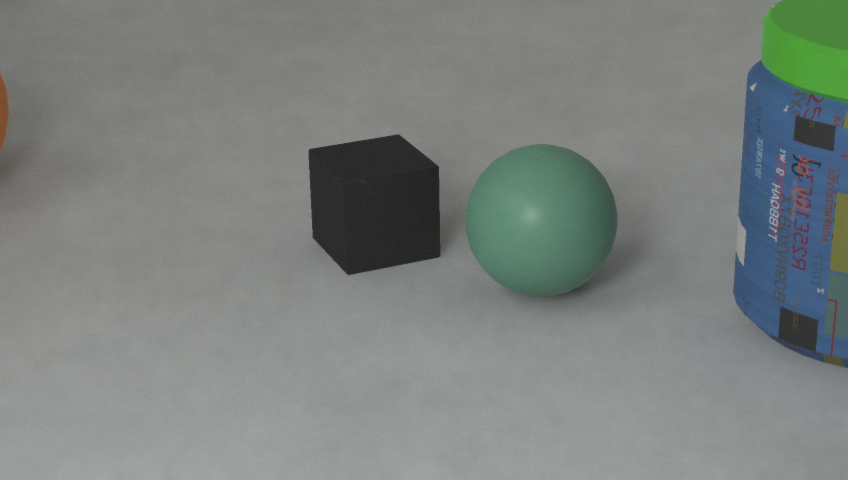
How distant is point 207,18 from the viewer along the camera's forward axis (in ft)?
2.745

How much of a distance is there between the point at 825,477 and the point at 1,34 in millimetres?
533

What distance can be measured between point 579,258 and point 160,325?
5.28 inches

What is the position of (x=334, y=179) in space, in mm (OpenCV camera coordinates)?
(-30, -20, 538)

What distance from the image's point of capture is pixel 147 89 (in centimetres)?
73.1

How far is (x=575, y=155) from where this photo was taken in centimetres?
51.3

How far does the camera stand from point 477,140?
0.662m

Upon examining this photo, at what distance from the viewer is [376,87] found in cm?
72.8

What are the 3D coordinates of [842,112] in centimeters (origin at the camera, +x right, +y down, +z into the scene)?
(11.6, -3.5, 44.7)

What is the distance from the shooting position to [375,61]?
763 millimetres

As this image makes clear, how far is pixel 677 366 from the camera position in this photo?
48.1 cm

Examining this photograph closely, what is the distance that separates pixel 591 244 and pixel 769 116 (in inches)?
2.79

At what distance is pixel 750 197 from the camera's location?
1.589 feet

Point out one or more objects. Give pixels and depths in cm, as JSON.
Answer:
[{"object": "block", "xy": [375, 203], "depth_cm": 53.8}]

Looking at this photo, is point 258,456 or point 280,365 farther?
point 280,365

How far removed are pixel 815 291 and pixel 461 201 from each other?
169 millimetres

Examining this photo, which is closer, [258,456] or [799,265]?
[258,456]

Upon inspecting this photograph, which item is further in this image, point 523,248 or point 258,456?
point 523,248
